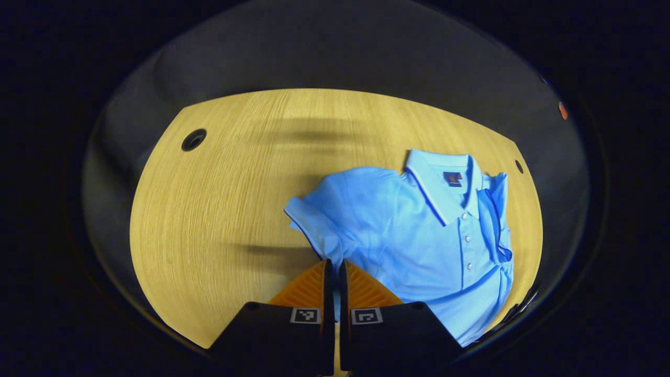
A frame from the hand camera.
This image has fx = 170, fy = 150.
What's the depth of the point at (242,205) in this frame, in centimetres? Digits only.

16.9

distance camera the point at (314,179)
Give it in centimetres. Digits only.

19.2

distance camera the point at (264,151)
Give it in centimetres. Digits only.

20.0

